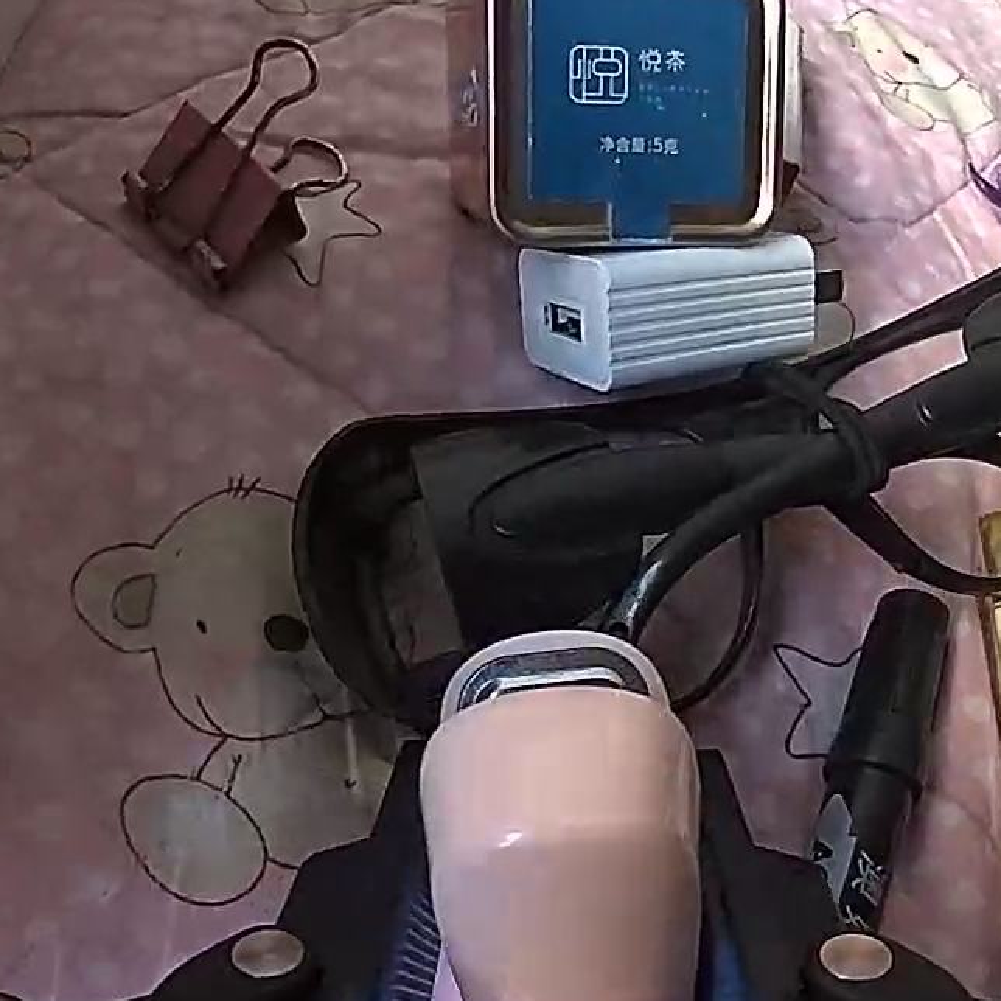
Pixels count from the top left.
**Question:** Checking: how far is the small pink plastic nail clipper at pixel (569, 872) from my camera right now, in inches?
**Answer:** Close to 2.9 in.

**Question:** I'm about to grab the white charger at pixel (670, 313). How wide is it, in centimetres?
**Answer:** Looks like 2.1 cm.

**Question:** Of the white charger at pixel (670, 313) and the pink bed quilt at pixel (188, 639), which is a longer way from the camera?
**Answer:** I'd go with the white charger.

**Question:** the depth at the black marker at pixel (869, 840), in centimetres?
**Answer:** 12.7 cm, roughly.

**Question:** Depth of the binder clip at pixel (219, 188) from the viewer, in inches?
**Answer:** Estimated at 6.0 in.

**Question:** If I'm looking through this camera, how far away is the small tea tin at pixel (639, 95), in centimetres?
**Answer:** Estimated at 13.2 cm.

